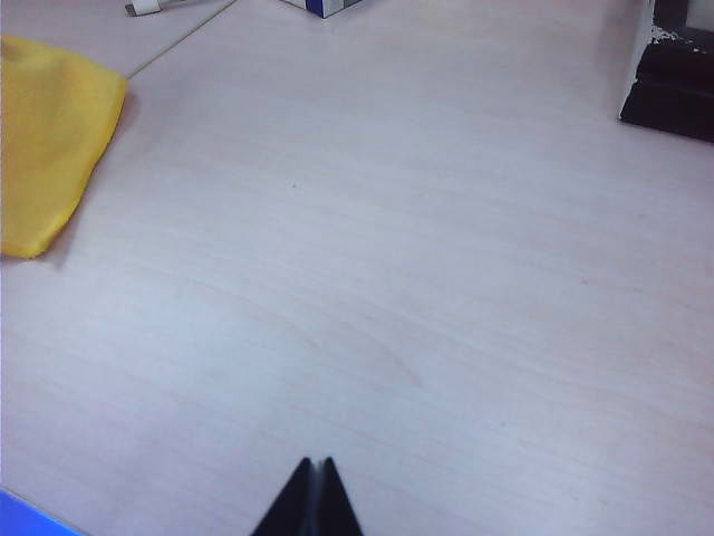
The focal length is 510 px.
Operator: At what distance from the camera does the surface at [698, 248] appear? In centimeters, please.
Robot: 25.7 cm
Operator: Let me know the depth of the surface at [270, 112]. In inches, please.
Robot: 13.1 in
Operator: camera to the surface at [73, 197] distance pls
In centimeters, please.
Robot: 27.1 cm
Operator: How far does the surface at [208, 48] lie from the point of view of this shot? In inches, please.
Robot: 15.2 in
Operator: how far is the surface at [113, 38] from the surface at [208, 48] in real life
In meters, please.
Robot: 0.078 m
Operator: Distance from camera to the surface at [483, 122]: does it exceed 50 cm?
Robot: no
